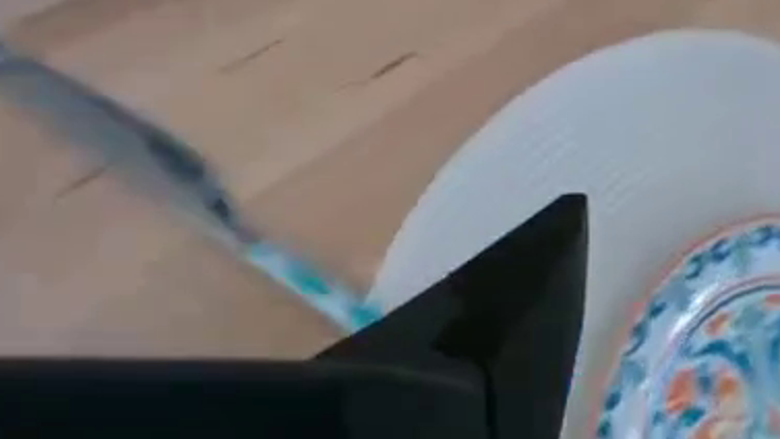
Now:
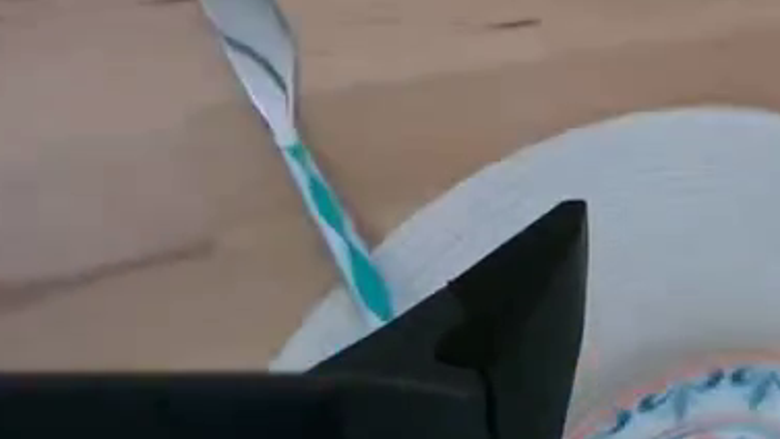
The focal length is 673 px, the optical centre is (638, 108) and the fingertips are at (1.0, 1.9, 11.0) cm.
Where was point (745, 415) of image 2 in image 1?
[738, 282]
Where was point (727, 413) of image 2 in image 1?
[722, 288]
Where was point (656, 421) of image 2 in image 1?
[669, 321]
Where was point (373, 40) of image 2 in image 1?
[284, 129]
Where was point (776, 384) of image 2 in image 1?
[751, 244]
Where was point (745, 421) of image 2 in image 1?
[741, 287]
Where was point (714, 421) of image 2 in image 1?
[716, 299]
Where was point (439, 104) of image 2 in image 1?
[366, 153]
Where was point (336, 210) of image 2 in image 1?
[321, 281]
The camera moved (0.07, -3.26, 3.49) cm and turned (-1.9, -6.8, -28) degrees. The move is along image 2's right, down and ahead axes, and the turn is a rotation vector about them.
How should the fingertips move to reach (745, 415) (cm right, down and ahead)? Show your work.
Same point in image 1: (738, 282)
Lens distortion: small
Without the rotation = (738, 282) rotated by (1.9, 6.8, 28) degrees = (727, 308)
Parallax in y = 308 - 415 = -107 px
Pixels from centre = 308 - 108 = 200 px
Depth = (focal length × move down - pixels from centre × move ahead) / parallax = (673 × (-3.26) - 200 × 3.49) / (-107) = (-2193.98 - 698) / (-107) = -2891.98 / (-107) = 27.0 cm
Right of the camera = (x - centre x) × depth / focal length = (745 - 638) × 27.0 / 673 = 4.3 cm
Down from the camera = (y - centre y) × depth / focal length = (415 - 108) × 27.0 / 673 = 12.3 cm
Offset = (right, down, depth) - fingertips = (4.3, 12.3, 27.0) - (1.0, 1.9, 11.0) = (3.3, 10.4, 16.0) cm
Between the fingers? no
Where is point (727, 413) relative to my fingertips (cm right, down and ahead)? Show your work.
Same point in image 1: (722, 288)
Lens distortion: small
Without the rotation = (722, 288) rotated by (1.9, 6.8, 28) degrees = (710, 305)
Parallax in y = 305 - 413 = -108 px
Pixels from centre = 305 - 108 = 197 px
Depth = (focal length × move down - pixels from centre × move ahead) / parallax = (673 × (-3.26) - 197 × 3.49) / (-108) = (-2193.98 - 687.53) / (-108) = -2881.51 / (-108) = 26.7 cm
Right of the camera = (x - centre x) × depth / focal length = (727 - 638) × 26.7 / 673 = 3.5 cm
Down from the camera = (y - centre y) × depth / focal length = (413 - 108) × 26.7 / 673 = 12.1 cm
Offset = (right, down, depth) - fingertips = (3.5, 12.1, 26.7) - (1.0, 1.9, 11.0) = (2.5, 10.2, 15.7) cm
Between the fingers? no
